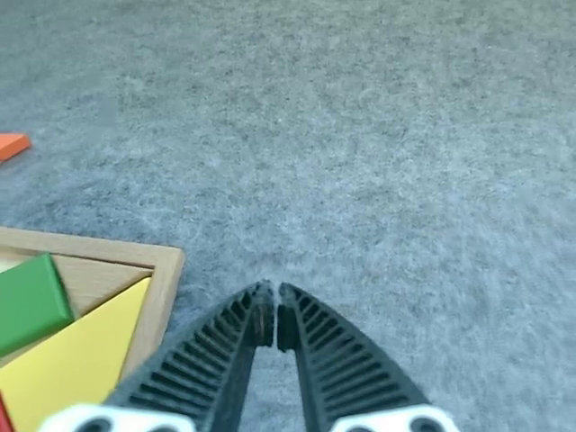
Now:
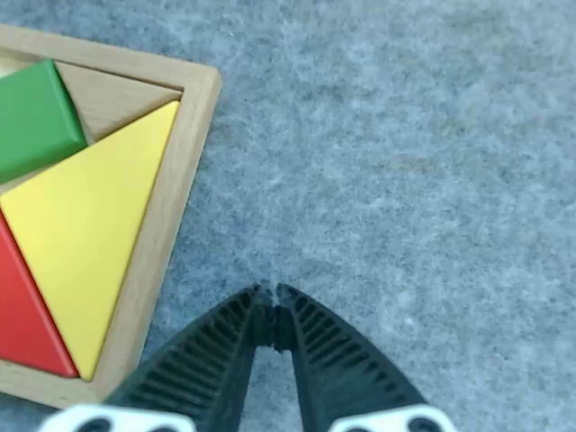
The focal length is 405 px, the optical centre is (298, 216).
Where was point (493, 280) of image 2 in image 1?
hidden
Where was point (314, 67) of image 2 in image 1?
[257, 239]
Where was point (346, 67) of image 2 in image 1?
[282, 237]
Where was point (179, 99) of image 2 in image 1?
[150, 275]
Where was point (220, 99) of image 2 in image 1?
[183, 271]
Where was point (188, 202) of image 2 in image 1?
hidden
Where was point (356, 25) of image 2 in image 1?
[287, 205]
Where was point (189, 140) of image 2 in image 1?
[158, 308]
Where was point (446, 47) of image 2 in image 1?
[356, 214]
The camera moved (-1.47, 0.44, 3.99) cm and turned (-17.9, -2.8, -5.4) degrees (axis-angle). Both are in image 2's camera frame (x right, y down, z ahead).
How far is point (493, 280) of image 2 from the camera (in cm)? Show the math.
In image 1: hidden, so can't triangulate
Estimated depth: about 13.7 cm
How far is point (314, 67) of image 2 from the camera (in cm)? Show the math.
In image 1: (257, 239)
Lens distortion: small
With the camera's turn undone = (257, 239) rotated by (17.9, 2.8, 5.4) degrees = (280, 107)
Shift in y = 107 - 67 = 40 px
Pixels from centre = 107 - 216 = -109 px
Depth = (focal length * move down - pixels from centre * move ahead) / shift = (405 * 0.44 - (-109) * 3.99) / 40 = (178.2 - (-434.91)) / 40 = 613.11 / 40 = 15.3 cm
